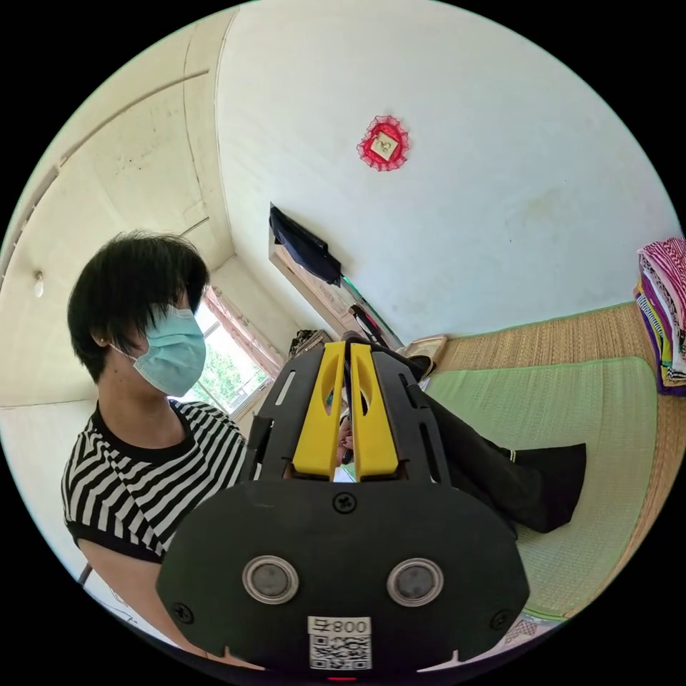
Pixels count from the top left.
Is the surface at (456, 369) more than 0.3 m from where the picture was taken? (yes/no) yes
In terms of distance to the camera, which is greater: the surface at (214, 386) or the surface at (460, 381)? Use a full sentence. In terms of distance to the camera, between the surface at (214, 386) and the surface at (460, 381) the larger belongs to the surface at (214, 386).
Measure the straight-line distance from the surface at (460, 381) to the surface at (224, 382). Use a full sentence. From the surface at (460, 381) to the surface at (224, 382) it is 3.51 m.
The surface at (234, 334) is how far from the camera? Use a full sentence. In camera coordinates, the surface at (234, 334) has a depth of 3.03 m.
